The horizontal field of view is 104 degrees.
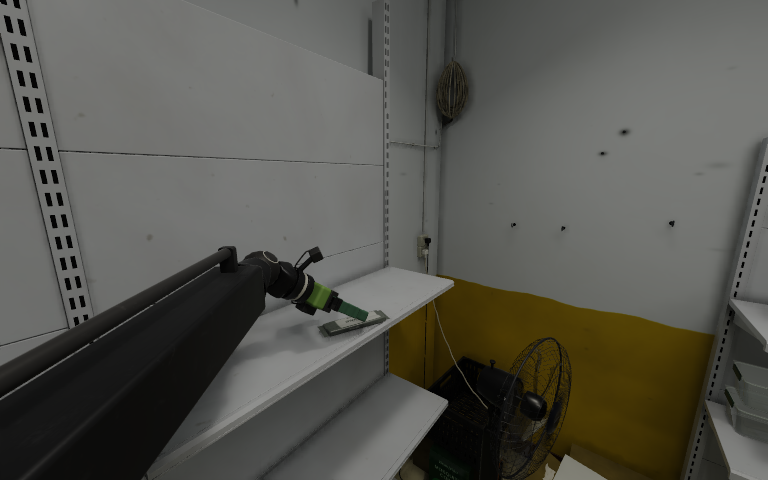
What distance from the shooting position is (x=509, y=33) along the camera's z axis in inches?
55.25

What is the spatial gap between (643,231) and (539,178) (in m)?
0.46

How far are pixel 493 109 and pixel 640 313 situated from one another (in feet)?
3.69

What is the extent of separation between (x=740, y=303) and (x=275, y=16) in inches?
68.91

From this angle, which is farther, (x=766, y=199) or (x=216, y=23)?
(x=766, y=199)

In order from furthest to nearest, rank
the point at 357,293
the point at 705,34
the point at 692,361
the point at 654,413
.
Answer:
the point at 654,413 → the point at 692,361 → the point at 705,34 → the point at 357,293

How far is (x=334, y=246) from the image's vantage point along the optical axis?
1.01 metres

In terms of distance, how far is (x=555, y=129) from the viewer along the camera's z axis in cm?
135.5

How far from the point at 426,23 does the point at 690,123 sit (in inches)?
45.24

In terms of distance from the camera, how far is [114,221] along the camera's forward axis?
1.832 feet

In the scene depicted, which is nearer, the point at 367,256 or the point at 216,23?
the point at 216,23

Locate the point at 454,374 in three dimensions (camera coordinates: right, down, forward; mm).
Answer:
(401, 765, 1716)

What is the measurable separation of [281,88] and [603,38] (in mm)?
1285

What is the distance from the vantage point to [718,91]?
1.04 meters

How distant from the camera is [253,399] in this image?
51.1 cm

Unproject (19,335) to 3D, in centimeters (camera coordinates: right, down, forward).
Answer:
(-58.4, 15.3, 48.4)

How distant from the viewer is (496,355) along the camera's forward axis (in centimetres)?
170.3

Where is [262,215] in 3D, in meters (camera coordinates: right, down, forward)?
(-0.318, -0.064, 0.791)

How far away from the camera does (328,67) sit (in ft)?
2.95

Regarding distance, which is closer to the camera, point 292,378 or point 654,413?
point 292,378

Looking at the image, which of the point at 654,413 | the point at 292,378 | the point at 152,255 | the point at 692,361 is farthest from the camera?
the point at 654,413

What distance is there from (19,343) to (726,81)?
1969 mm

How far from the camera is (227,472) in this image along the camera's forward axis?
2.634 ft
